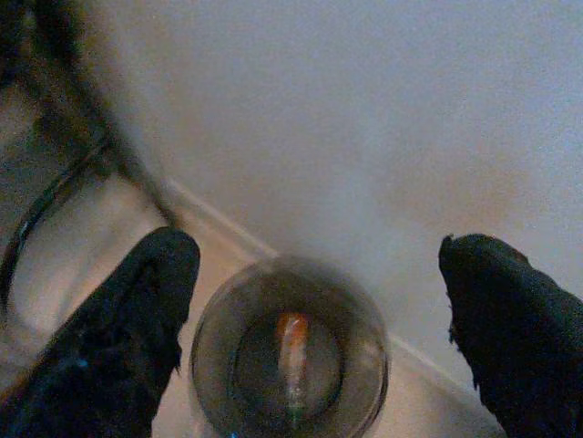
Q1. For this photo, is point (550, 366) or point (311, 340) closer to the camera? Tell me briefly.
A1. Point (550, 366) is the nearer one.

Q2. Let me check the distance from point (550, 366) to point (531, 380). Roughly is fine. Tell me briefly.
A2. Somewhere around 6 mm.

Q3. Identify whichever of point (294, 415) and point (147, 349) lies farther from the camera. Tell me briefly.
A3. Farther: point (294, 415)

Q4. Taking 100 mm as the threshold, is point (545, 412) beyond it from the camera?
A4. no

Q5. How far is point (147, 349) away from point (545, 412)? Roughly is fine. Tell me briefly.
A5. That's roughly 74 mm.

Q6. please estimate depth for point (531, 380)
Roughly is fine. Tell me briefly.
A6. 68 mm or so.

